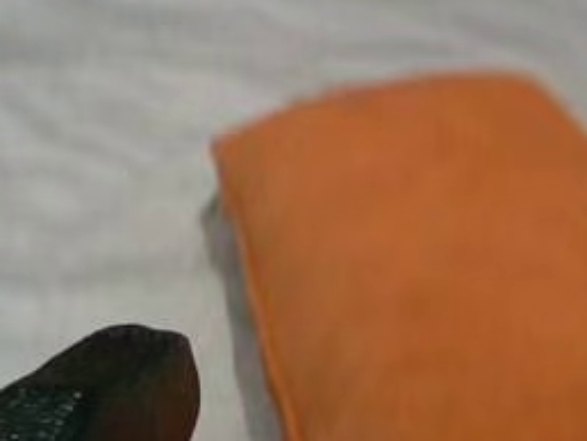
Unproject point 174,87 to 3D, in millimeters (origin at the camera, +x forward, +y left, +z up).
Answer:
(774, 95, 107)

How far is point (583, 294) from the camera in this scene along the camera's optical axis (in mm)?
373

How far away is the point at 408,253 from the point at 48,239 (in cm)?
28.1

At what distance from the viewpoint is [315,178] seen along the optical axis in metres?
0.48

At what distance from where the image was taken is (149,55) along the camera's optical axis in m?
0.82

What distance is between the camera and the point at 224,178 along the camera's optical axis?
0.52 m

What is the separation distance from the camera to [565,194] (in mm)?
426

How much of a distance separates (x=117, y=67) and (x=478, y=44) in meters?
0.31

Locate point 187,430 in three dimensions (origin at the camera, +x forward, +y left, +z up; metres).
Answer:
(0.105, 0.012, -0.024)

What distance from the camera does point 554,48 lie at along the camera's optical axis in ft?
2.62

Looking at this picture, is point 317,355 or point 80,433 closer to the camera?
point 80,433

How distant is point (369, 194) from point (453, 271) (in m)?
0.07

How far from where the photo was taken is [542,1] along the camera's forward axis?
2.858 feet

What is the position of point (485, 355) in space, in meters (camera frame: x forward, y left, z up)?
(0.357, -0.075, -0.054)

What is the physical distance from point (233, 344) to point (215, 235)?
107mm

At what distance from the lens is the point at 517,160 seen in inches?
17.99

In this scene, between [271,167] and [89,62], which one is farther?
[89,62]

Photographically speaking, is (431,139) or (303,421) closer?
(303,421)

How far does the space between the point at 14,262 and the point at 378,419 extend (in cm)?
32.7

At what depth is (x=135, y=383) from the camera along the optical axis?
0.280 feet

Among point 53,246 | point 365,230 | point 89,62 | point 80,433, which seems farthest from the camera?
point 89,62

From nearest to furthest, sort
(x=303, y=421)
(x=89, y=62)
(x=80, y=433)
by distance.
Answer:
(x=80, y=433)
(x=303, y=421)
(x=89, y=62)

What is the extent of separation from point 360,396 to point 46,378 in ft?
0.93
